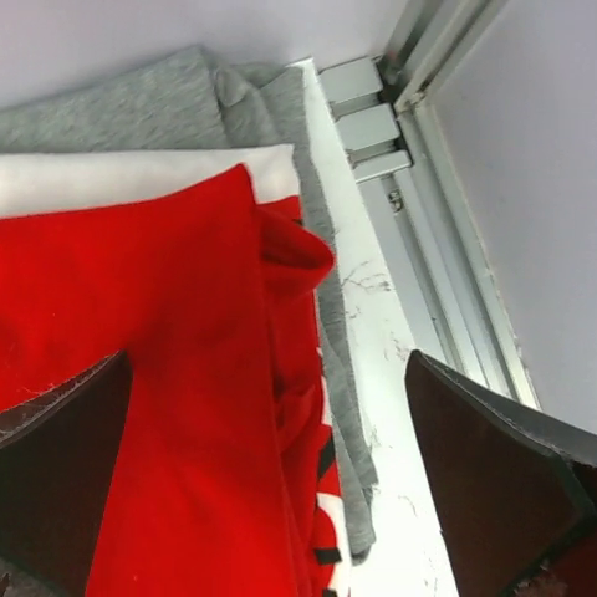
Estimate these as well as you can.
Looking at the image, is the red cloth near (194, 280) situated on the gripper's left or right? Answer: I'm going with left.
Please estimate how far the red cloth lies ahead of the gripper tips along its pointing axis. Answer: Estimated 1.6 inches.
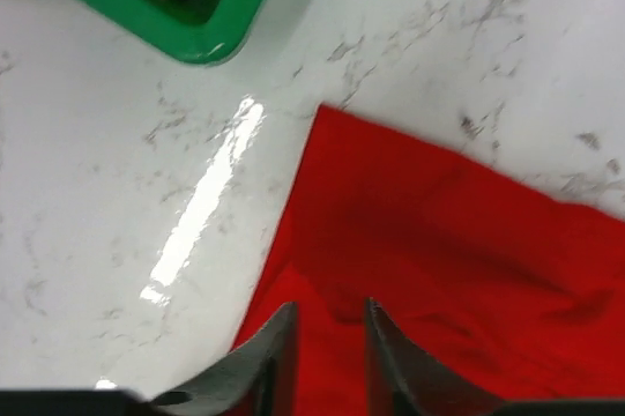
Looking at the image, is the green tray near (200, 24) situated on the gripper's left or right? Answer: I'm going with left.
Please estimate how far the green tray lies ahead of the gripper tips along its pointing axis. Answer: Estimated 2.9 inches.
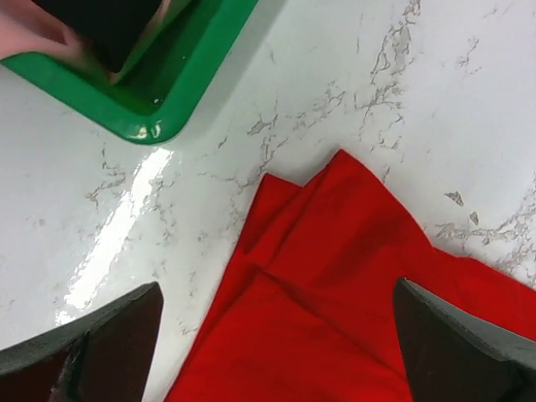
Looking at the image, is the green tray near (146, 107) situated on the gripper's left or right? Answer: I'm going with left.
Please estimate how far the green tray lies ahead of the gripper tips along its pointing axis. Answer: Estimated 2.9 inches.
